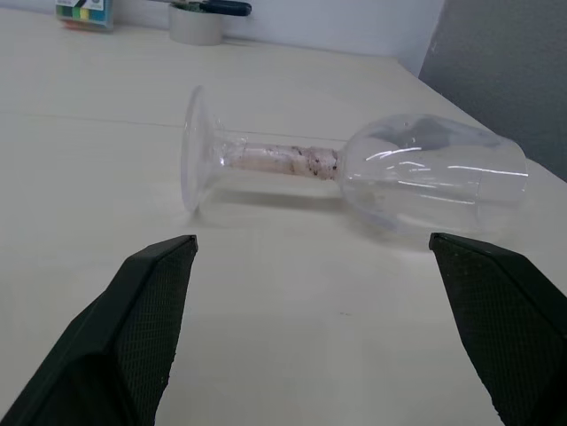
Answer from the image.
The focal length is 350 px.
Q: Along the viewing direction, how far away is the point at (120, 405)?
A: Roughly 6.0 centimetres
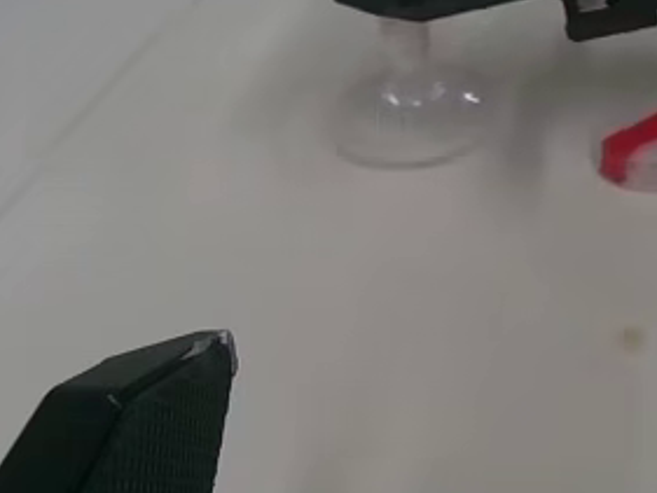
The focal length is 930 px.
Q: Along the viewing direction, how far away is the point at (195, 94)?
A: Roughly 40.7 centimetres
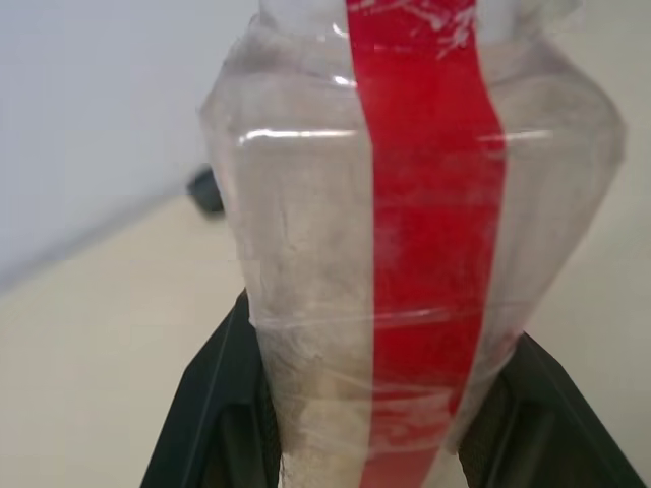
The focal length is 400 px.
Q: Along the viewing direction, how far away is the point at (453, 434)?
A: Roughly 6.6 centimetres
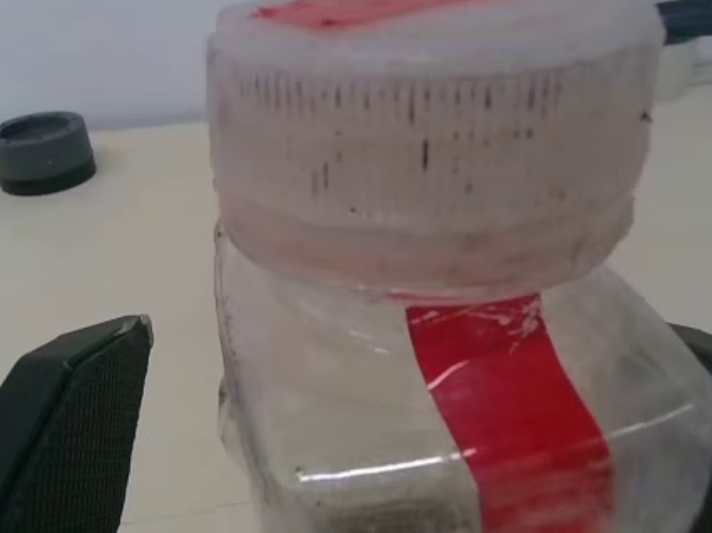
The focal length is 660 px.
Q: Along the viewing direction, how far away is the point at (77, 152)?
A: Roughly 43.0 centimetres
